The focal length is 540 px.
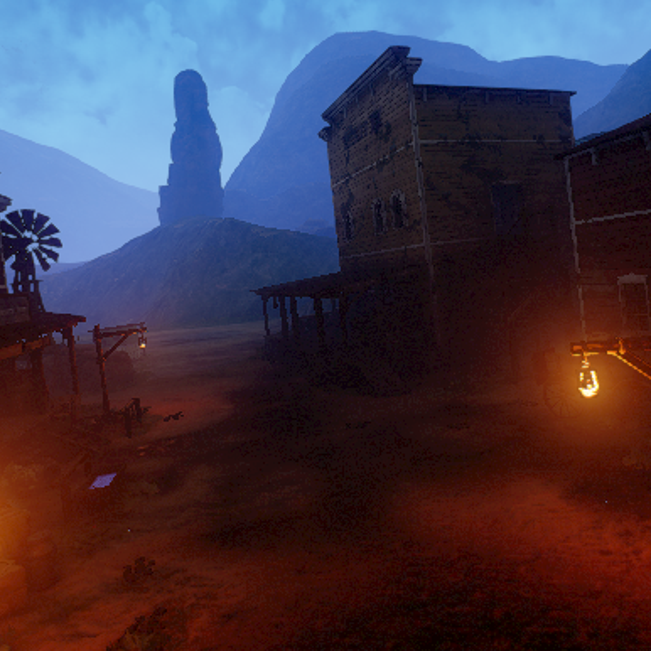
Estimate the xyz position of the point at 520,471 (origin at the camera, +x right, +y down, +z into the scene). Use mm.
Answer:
(3948, 2867, 10815)

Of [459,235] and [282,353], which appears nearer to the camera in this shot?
[459,235]

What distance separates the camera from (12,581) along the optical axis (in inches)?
341

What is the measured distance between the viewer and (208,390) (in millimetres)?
23414

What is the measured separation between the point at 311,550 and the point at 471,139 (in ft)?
56.7

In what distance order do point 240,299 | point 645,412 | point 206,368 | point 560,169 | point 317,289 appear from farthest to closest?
point 240,299
point 206,368
point 560,169
point 317,289
point 645,412

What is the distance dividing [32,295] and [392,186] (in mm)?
16129

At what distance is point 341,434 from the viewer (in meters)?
14.9

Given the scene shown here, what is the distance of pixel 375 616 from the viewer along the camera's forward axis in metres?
7.19

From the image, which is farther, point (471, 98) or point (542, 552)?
point (471, 98)

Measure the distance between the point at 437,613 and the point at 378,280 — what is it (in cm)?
1375

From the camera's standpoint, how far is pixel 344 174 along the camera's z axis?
2746cm

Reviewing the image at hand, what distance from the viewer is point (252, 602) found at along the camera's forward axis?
7.95 meters

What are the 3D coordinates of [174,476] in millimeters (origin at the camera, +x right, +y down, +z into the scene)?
(-3423, 3420, 13483)

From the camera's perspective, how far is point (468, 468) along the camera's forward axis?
448 inches

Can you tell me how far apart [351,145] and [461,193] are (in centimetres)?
766

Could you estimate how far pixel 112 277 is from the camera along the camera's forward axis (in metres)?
81.8

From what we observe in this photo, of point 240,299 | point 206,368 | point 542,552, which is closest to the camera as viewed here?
point 542,552

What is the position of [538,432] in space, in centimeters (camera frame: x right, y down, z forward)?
(515, 251, 1278)

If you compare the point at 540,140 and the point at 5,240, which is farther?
the point at 5,240

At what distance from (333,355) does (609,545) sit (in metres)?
15.1

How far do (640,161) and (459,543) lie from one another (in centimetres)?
1078

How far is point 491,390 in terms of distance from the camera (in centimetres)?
1717
